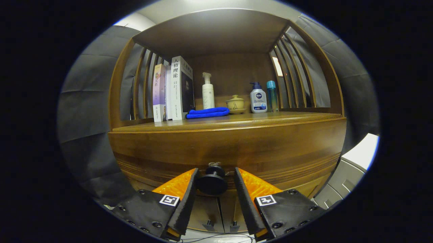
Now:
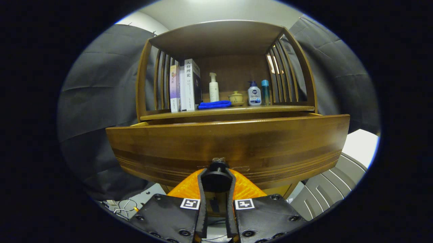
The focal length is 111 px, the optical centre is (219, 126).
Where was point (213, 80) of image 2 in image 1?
[207, 82]
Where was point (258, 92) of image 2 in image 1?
[263, 96]
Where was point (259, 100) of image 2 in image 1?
[264, 106]
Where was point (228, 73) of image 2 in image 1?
[226, 73]
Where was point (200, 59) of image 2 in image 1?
[192, 58]
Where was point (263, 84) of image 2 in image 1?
[269, 86]
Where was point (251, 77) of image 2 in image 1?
[254, 78]
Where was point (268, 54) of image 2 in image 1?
[272, 52]
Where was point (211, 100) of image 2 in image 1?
[205, 106]
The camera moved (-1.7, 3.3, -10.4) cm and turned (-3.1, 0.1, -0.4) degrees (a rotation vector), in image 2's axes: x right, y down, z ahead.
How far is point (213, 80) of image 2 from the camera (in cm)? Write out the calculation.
In image 1: (207, 82)
Lens distortion: too large to triangulate
Estimated depth ≈ 49.1 cm
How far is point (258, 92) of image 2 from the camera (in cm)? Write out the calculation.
In image 1: (263, 96)
Lens distortion: too large to triangulate
Estimated depth ≈ 48.0 cm
